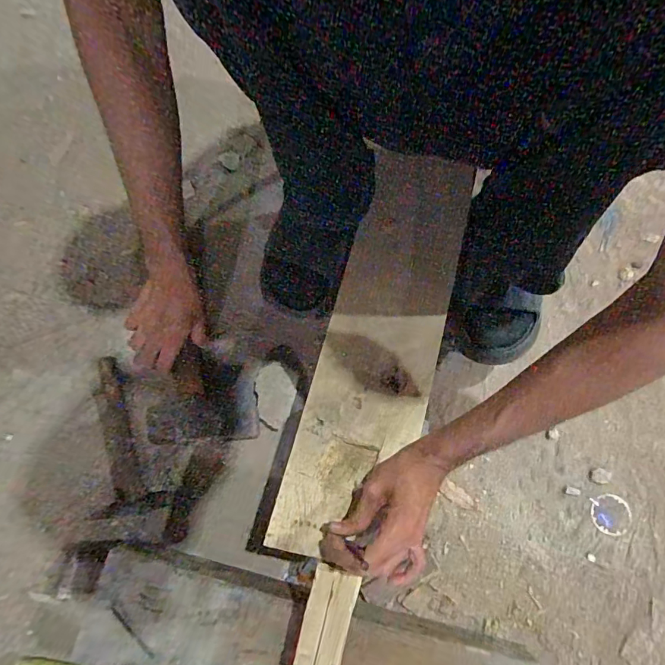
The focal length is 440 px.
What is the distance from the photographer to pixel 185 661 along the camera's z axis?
0.46 meters

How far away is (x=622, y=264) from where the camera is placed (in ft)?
2.20

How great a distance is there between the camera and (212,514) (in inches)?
22.34

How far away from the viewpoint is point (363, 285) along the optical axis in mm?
533

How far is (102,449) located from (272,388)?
0.776 ft

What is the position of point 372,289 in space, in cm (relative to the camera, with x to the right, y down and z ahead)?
(5.1, -4.9, 53.1)

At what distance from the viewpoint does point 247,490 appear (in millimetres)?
577

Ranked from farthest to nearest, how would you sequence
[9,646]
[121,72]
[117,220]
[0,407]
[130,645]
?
[117,220] > [0,407] > [9,646] > [130,645] > [121,72]

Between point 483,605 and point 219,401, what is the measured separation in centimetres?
44.3

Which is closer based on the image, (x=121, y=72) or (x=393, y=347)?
(x=121, y=72)

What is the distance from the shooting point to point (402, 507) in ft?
1.28

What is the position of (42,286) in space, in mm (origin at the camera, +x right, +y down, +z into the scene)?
(-418, -61, 690)

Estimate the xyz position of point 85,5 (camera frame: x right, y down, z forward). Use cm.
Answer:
(-18.8, -25.1, 38.0)

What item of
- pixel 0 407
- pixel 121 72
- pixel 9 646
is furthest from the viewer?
pixel 0 407

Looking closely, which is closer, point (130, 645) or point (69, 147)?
point (130, 645)

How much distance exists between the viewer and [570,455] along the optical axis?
584 millimetres

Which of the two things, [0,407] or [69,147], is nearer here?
[0,407]

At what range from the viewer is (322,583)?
43.2 centimetres

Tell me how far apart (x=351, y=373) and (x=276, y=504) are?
0.539ft

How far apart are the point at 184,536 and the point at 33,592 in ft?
0.59

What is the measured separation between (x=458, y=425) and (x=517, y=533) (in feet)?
0.89

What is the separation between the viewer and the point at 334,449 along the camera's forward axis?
48.4cm

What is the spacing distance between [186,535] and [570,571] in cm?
50.3
